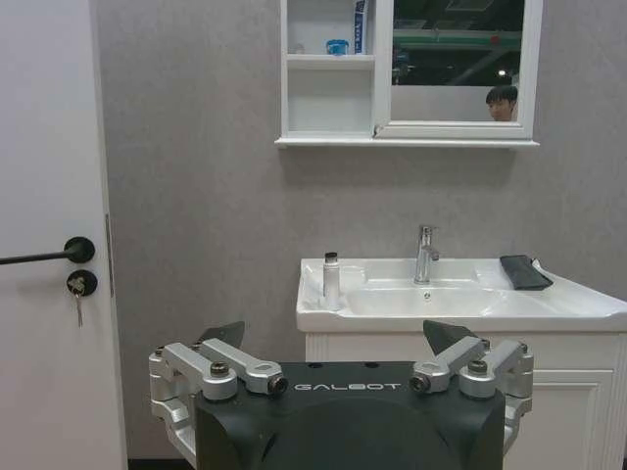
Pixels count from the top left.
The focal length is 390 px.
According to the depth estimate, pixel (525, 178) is 0.986 metres from the camera.
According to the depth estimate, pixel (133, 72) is 0.929 metres from the camera.
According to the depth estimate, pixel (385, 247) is 1.011 metres from the camera.
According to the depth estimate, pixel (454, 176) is 0.986 metres from the camera.
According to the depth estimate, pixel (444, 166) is 0.983 metres from the camera.
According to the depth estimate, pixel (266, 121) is 0.955 metres from the camera.
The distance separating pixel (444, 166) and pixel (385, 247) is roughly 0.253 metres.
